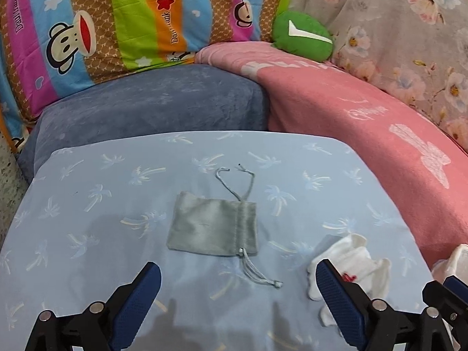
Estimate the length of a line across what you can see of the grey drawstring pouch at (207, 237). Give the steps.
Real span ~ 9.8 cm
Endpoints: (168, 247), (256, 226)
Apparent span = sqrt((256 - 168)**2 + (247 - 226)**2) = 90 px
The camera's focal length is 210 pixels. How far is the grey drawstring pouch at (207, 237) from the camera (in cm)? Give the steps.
Depth = focal length * real span / apparent span = 210 * 9.8 / 90 = 22.9 cm
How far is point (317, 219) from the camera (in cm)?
25.8
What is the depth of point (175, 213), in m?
0.230
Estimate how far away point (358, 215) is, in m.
0.271
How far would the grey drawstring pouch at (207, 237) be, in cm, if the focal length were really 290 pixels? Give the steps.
Depth = focal length * real span / apparent span = 290 * 9.8 / 90 = 31.6 cm
